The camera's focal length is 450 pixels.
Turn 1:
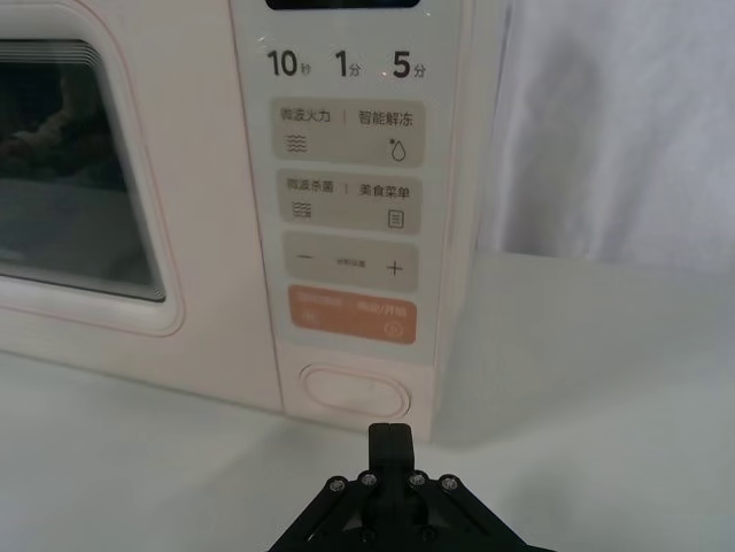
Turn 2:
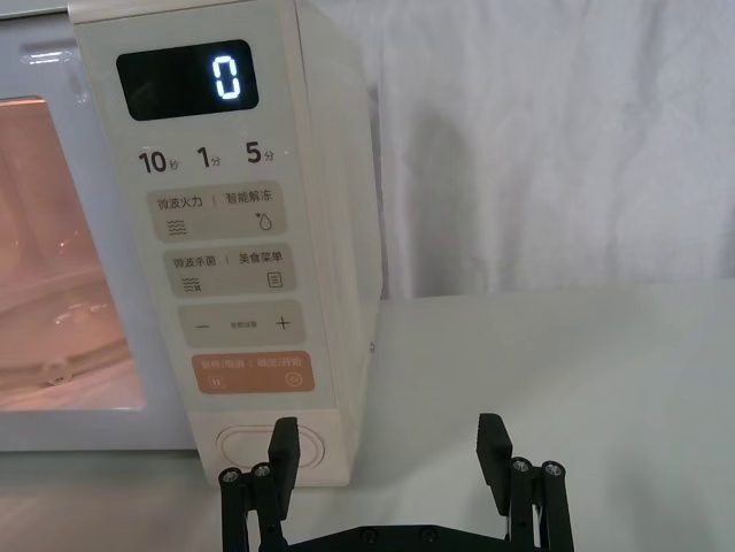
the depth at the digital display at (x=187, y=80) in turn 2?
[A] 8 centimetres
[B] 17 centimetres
B
